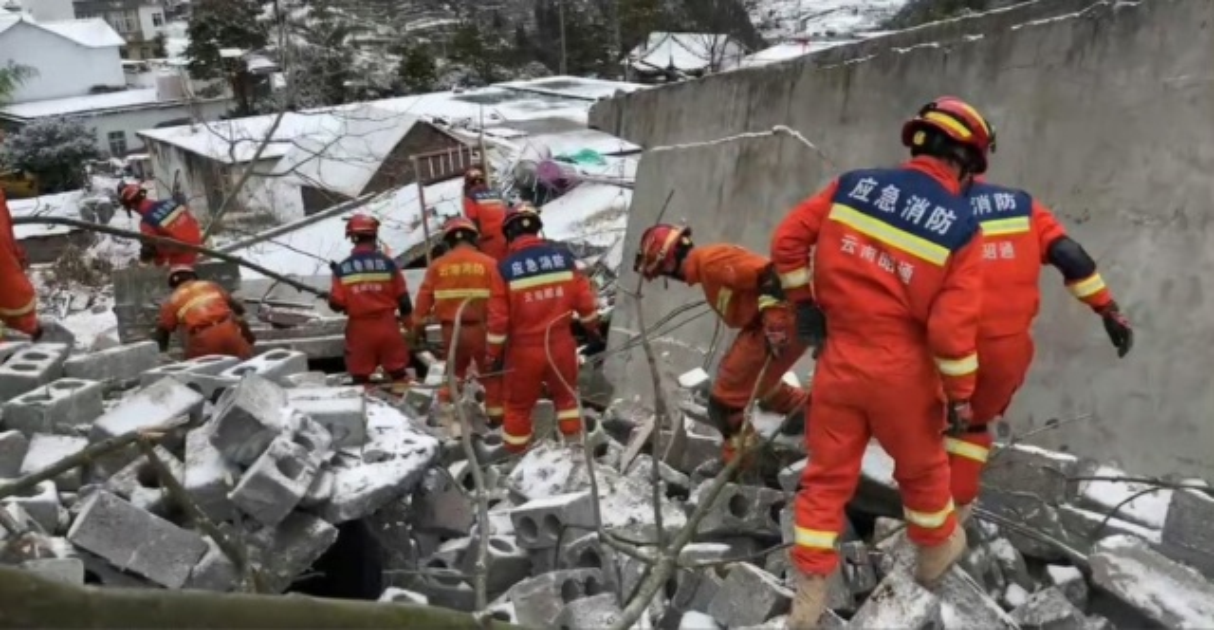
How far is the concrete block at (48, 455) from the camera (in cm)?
438.3
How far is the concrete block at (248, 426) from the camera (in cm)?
399.2
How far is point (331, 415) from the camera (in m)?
4.46
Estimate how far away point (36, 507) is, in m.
3.95
